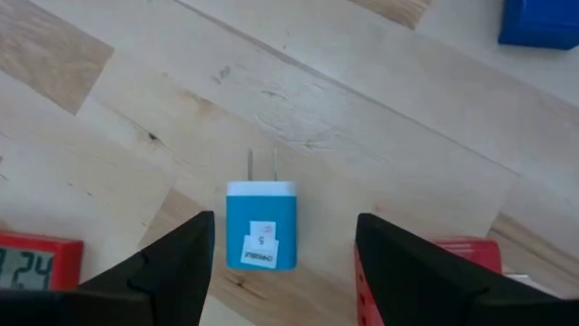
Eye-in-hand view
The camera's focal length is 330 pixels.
- how far is the blue plug charger @ (261, 224) in front of gripper along the direction its pointing
- 29 mm.
- Please check if the fingers are aligned to the blue plug charger @ (261, 224) within 40 mm.
[A] Yes
[B] No
- [A]
- How much farther forward along the tool axis is the red clock @ (18, 261) than the fingertips?
[A] 28 mm
[B] 50 mm
- [B]
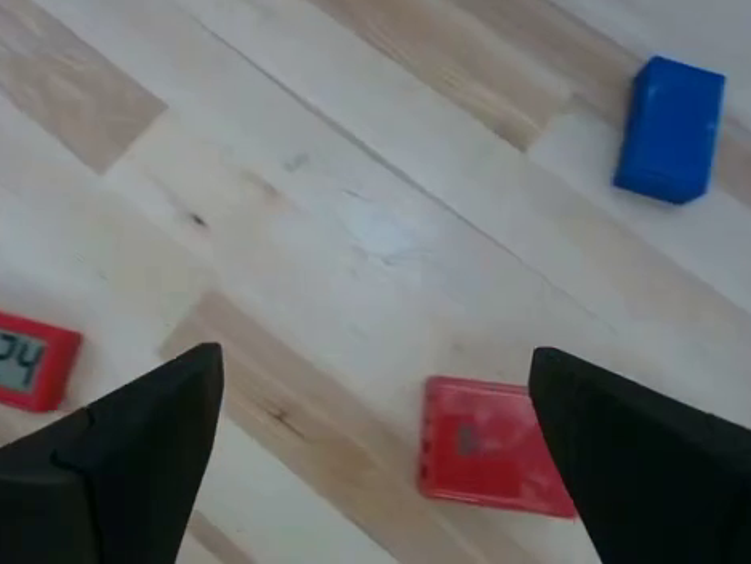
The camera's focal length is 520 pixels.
- how far is the red block @ (493, 444) in front of gripper along the direction its pointing
[A] 31 mm
[B] 62 mm
- [B]
